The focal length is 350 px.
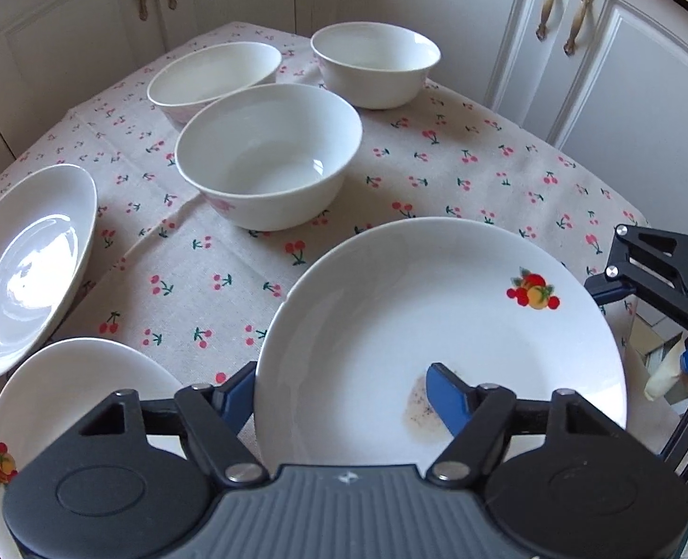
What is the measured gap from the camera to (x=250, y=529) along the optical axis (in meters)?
0.043

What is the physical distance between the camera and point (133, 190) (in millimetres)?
233

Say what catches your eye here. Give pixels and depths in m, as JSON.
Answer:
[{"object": "desk", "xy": [494, 176], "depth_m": 0.244}, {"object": "stain", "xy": [418, 408], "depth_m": 0.154}, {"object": "big stained plate", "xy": [399, 308], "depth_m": 0.171}]

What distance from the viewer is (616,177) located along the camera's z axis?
0.518 metres

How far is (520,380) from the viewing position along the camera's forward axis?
160 millimetres

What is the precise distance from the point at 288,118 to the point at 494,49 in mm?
567

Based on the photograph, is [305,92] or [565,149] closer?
[305,92]

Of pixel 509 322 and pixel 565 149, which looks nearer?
pixel 509 322

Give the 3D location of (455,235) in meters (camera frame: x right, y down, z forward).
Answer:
(0.057, -0.023, 0.173)

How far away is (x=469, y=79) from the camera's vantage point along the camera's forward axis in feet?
2.042

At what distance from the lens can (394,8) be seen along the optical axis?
1.938 feet

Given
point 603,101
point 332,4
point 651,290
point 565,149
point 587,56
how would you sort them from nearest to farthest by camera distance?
1. point 651,290
2. point 587,56
3. point 603,101
4. point 565,149
5. point 332,4

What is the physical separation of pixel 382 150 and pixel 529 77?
1.675ft

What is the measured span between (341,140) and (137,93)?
0.948 ft

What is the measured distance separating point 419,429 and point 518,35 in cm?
68.0

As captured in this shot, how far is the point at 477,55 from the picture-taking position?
56.8 cm

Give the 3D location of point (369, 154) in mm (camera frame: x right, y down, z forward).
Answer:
(19, -93, 251)

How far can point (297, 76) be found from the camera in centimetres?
30.3
